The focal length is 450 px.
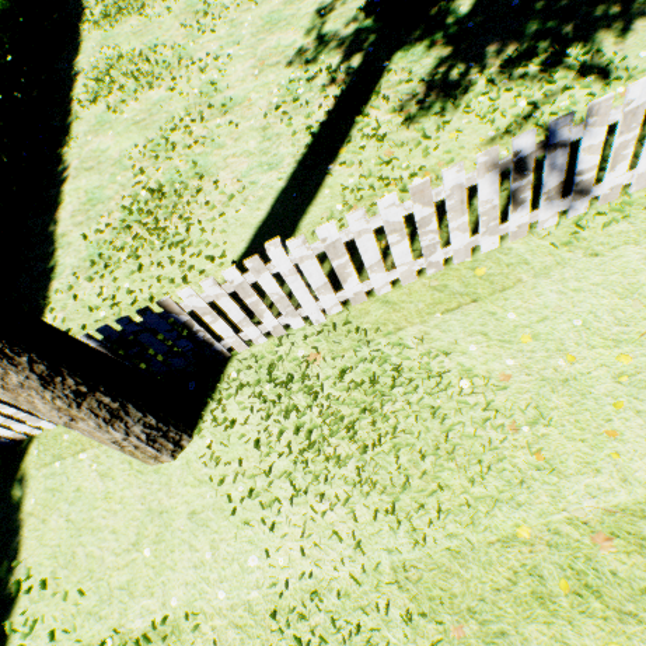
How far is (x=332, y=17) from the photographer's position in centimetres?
815

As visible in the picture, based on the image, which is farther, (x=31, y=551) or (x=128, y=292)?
(x=128, y=292)

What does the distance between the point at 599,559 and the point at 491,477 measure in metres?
0.84

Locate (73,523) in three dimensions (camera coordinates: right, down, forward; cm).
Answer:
(-281, 226, 468)

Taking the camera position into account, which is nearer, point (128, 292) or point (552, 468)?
point (552, 468)

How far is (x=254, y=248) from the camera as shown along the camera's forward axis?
593 centimetres

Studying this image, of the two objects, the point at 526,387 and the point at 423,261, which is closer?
the point at 526,387

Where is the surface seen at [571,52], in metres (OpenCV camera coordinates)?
(2.90, -3.18, 5.84)

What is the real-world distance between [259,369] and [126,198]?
4.62m

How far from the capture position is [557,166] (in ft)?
13.2

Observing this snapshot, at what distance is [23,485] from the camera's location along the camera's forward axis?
5.17 meters

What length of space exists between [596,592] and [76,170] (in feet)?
32.9

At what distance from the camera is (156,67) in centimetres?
968

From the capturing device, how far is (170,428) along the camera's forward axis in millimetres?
4429

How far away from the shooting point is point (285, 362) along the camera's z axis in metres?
4.89

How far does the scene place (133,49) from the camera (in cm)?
1048

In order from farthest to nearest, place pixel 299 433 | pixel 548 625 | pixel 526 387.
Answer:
pixel 299 433 > pixel 526 387 > pixel 548 625

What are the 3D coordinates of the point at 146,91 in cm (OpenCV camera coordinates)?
(-370, -478, 930)

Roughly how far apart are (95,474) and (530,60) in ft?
23.8

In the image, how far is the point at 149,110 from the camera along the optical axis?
29.1 feet

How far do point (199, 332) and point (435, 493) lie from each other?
107 inches

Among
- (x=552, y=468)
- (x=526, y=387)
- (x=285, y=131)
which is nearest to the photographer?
(x=552, y=468)

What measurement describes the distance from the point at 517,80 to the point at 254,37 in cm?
532
